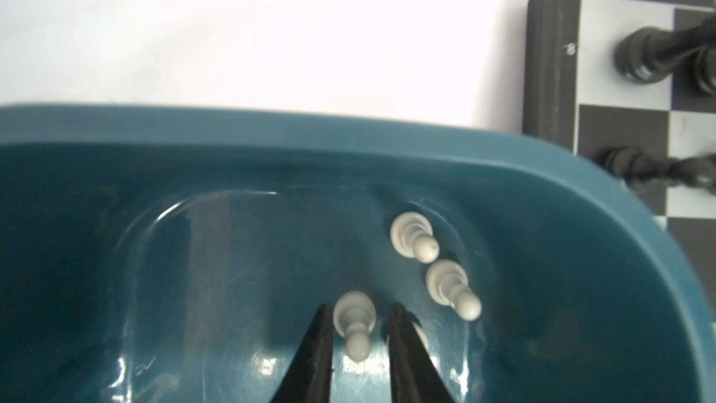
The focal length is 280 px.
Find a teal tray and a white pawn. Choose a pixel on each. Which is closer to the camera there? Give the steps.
Teal tray: pixel (269, 126), depth ≈ 4.4 cm
White pawn: pixel (354, 319), depth ≈ 10.0 cm
Compare the depths: 4.4 < 10.0
Closer: teal tray
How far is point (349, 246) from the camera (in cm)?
10.7
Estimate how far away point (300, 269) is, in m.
0.11
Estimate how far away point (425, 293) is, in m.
0.11
